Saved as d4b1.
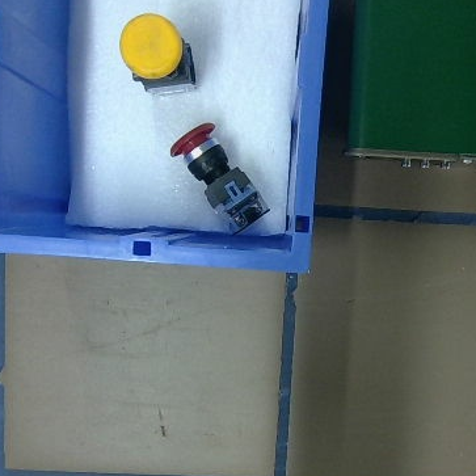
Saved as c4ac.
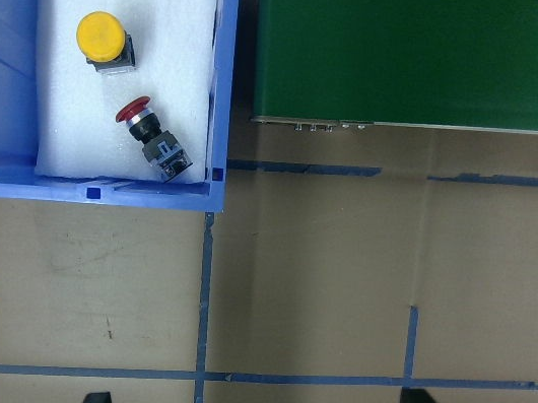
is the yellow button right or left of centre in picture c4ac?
Left.
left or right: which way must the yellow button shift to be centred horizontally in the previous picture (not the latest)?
Right.
